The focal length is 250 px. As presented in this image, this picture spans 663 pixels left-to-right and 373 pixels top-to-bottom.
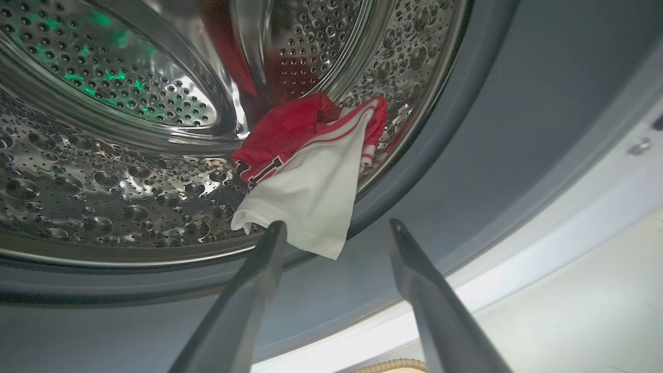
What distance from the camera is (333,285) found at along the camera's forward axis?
0.505 ft

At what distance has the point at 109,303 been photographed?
6.05 inches

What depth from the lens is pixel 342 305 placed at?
0.146 m

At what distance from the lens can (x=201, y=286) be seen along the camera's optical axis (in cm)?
17.7

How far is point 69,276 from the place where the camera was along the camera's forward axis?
15.6 centimetres

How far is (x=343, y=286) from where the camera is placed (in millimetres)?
151

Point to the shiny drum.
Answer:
(103, 181)

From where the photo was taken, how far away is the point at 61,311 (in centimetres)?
13.8

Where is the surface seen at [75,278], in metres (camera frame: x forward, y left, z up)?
(0.157, 0.166, -0.062)

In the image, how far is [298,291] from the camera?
162 mm
